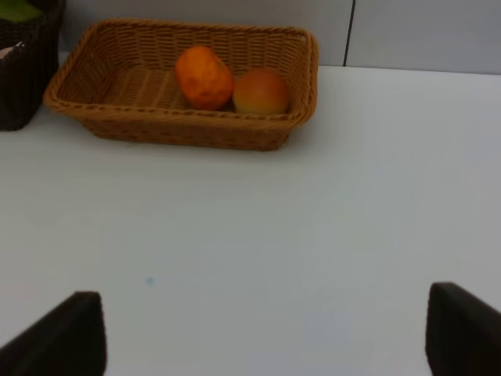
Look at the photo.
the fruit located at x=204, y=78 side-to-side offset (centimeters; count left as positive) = 5.0
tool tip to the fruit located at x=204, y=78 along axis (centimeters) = 40.9
